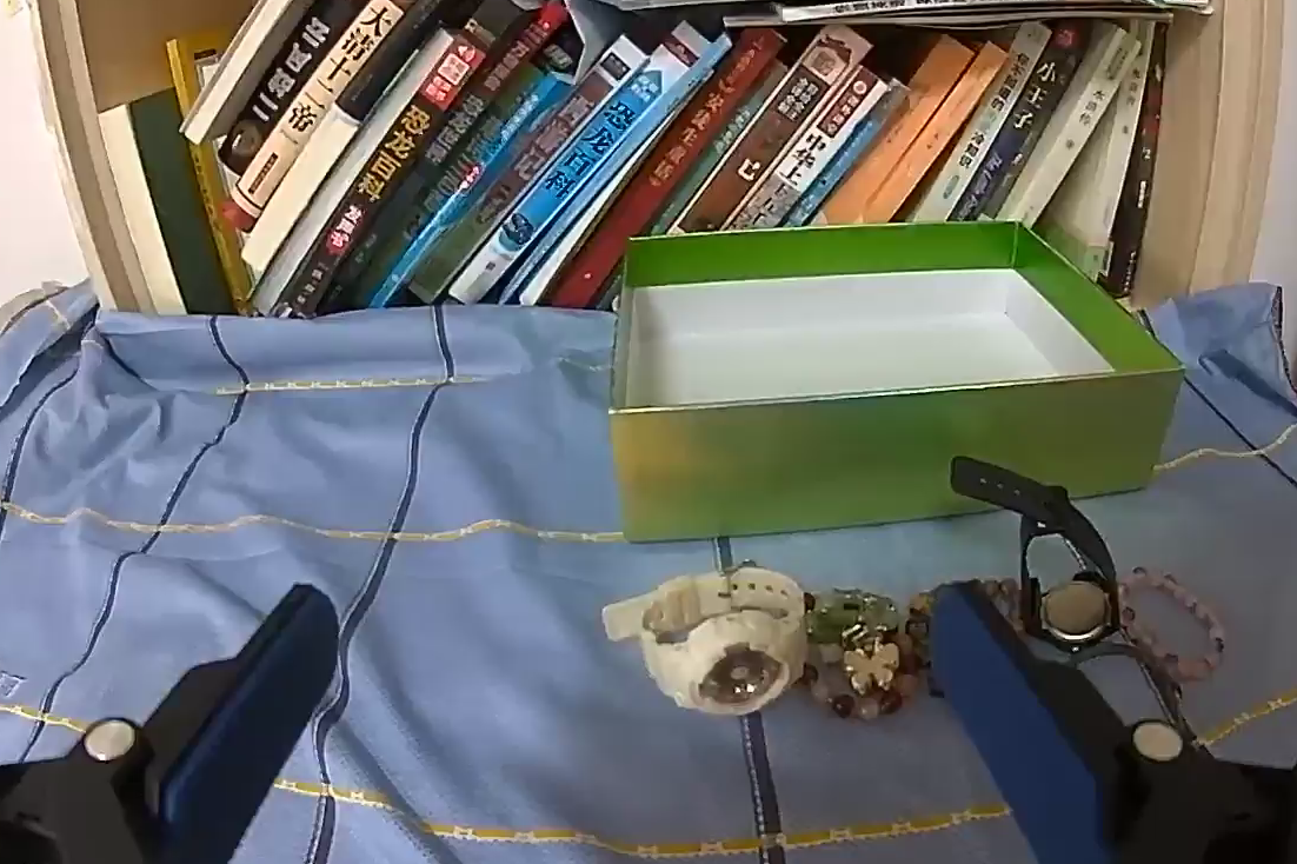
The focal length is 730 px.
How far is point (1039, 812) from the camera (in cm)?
6.5
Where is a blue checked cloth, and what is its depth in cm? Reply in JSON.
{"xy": [504, 863], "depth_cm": 19.4}
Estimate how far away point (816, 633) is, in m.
0.267
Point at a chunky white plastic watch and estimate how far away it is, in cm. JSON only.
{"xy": [726, 645], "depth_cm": 23.2}
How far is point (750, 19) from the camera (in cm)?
38.0
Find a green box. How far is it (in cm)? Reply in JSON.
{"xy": [792, 412], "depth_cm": 28.7}
